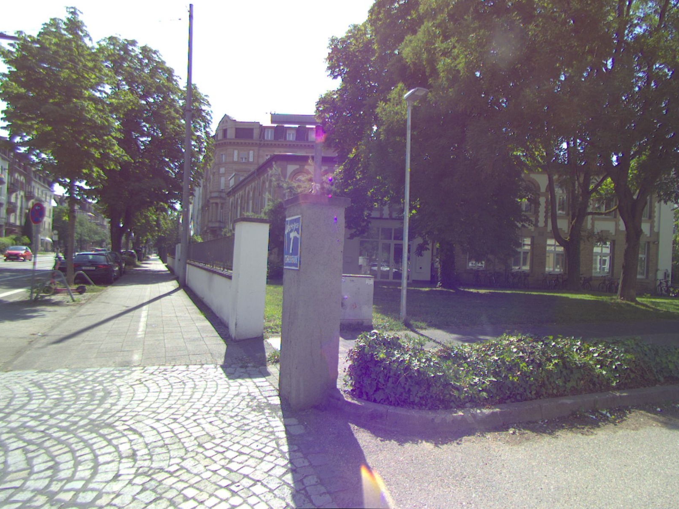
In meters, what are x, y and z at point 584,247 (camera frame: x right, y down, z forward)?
(15.78, -0.41, 26.85)

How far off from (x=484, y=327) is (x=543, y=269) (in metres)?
21.3

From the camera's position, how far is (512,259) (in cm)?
3088

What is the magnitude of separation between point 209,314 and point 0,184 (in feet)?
283

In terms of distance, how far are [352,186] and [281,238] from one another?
16.6m

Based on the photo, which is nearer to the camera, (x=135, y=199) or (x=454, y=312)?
(x=454, y=312)

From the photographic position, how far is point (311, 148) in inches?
164

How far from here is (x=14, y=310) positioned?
975 cm

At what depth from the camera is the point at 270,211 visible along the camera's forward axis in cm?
2183

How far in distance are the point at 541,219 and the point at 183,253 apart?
21787 millimetres

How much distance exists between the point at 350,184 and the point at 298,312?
16638mm

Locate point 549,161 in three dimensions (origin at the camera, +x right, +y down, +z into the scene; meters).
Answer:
(3.94, -1.67, 7.83)

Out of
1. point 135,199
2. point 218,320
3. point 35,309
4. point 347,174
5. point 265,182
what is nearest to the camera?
point 218,320

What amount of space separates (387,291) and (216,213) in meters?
44.0

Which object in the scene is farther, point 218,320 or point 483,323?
point 483,323

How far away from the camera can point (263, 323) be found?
762 cm

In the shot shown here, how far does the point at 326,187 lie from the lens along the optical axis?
20.6m

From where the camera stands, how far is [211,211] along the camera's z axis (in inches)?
2252

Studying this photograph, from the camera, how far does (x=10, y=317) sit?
879cm

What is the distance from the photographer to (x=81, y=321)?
8.01 metres

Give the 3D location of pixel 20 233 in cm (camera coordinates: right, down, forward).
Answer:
(-5336, -342, 7010)

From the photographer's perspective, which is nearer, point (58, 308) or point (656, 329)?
point (656, 329)

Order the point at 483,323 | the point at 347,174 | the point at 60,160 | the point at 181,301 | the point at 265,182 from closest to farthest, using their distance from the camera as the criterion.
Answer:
1. the point at 483,323
2. the point at 181,301
3. the point at 60,160
4. the point at 347,174
5. the point at 265,182
